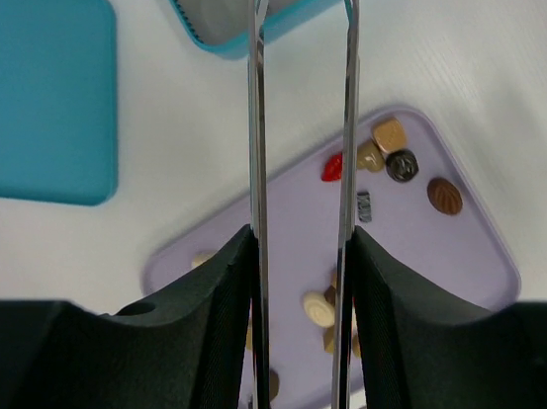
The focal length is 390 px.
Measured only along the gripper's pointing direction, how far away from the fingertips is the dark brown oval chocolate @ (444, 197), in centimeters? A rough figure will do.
12 centimeters
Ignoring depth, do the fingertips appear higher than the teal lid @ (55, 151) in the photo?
no
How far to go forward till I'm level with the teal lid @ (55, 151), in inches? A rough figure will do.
7 inches
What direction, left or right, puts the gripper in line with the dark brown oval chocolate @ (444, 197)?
right
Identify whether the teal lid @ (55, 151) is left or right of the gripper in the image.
left
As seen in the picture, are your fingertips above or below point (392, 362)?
above
